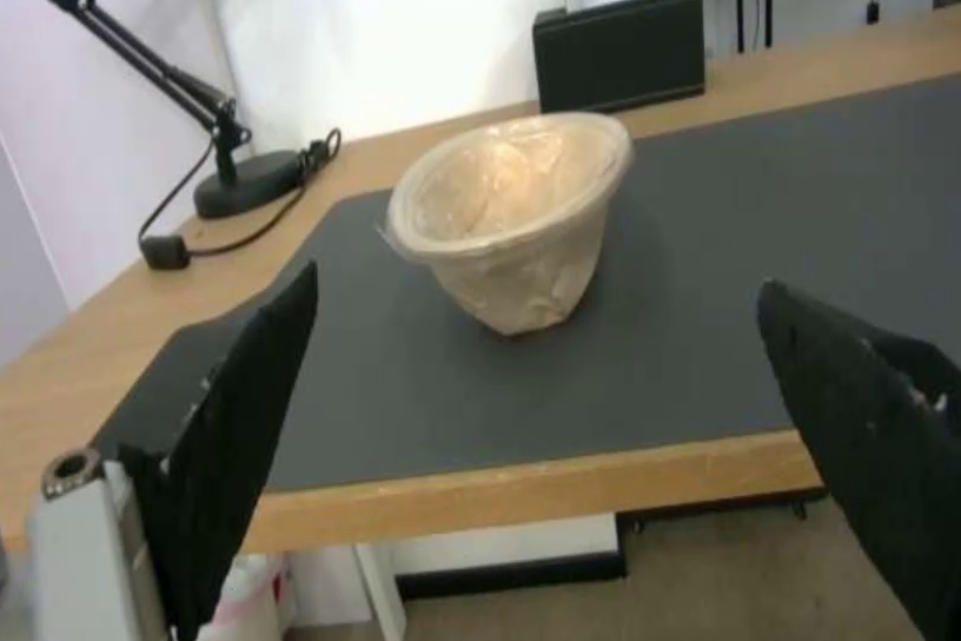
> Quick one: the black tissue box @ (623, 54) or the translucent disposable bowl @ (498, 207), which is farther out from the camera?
Of the translucent disposable bowl @ (498, 207) and the black tissue box @ (623, 54), the more distant from the viewpoint is the black tissue box.
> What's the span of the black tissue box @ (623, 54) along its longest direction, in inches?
Lengthwise, the black tissue box @ (623, 54) comes in at around 7.7 in.
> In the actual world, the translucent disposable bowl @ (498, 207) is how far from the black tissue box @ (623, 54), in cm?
In the real scene, the translucent disposable bowl @ (498, 207) and the black tissue box @ (623, 54) are separated by 34.1 cm, point to point.
